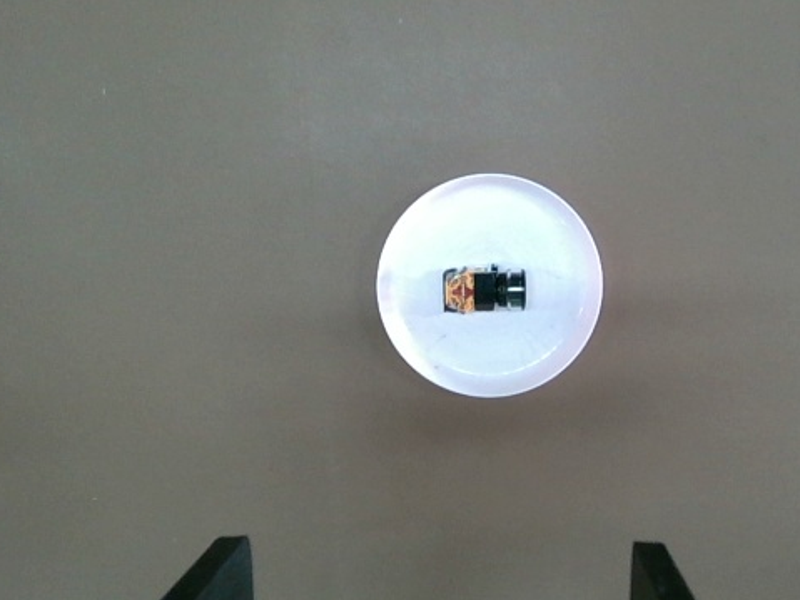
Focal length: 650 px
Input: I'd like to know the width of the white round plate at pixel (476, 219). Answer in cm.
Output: around 18.6 cm
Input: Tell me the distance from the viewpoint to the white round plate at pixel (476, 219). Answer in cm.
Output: around 53.4 cm
